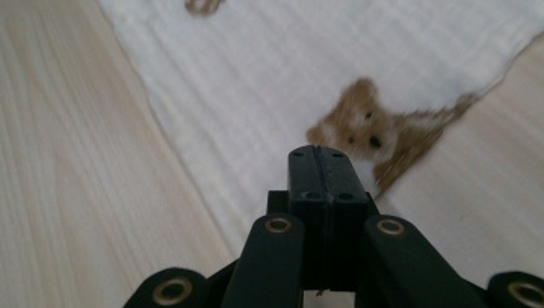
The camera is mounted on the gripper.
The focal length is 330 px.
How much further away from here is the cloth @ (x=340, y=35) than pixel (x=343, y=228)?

roughly 7.5 centimeters

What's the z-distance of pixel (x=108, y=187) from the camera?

roughly 13.3 centimeters

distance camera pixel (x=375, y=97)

roughly 13.4 centimeters

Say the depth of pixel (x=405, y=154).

roughly 12.2 centimeters

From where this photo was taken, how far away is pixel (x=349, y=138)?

roughly 12.8 centimeters

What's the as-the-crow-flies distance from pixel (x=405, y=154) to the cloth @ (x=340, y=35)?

roughly 6.4 centimeters

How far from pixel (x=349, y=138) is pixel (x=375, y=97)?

roughly 2.2 centimeters

